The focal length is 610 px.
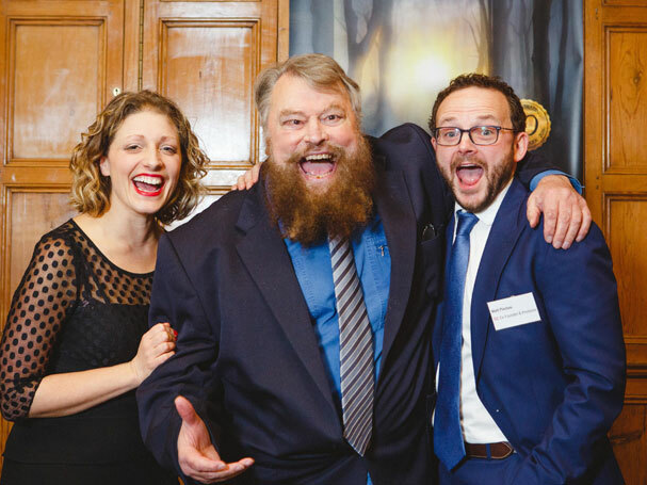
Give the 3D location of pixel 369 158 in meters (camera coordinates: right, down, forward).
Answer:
(0.16, -0.29, 2.08)

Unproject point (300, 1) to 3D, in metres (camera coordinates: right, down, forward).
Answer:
(-0.13, -1.35, 3.43)

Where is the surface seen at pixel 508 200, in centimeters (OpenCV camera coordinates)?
(57, -13, 186)

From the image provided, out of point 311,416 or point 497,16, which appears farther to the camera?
point 497,16

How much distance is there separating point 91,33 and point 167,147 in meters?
1.65

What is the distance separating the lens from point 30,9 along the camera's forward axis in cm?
353

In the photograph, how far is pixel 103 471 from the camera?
2.05 metres

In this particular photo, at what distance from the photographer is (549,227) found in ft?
5.47

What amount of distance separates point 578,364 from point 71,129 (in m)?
3.00

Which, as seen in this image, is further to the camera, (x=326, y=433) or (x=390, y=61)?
(x=390, y=61)

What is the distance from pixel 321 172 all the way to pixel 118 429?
110 cm

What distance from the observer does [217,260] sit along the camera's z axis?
1.82 m

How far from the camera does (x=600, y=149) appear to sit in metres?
3.38

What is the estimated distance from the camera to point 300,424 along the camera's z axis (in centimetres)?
169

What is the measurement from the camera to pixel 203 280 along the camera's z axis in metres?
1.81

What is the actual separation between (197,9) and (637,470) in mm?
3571

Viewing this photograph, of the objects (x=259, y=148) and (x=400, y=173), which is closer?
(x=400, y=173)

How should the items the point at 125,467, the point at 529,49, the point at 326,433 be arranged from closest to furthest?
the point at 326,433 → the point at 125,467 → the point at 529,49

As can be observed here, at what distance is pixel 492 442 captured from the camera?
5.76 feet

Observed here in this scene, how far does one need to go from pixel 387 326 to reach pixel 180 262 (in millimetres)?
637

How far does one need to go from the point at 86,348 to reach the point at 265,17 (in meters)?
2.18

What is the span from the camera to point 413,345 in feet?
5.95

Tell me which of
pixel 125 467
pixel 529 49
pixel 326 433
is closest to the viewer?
pixel 326 433
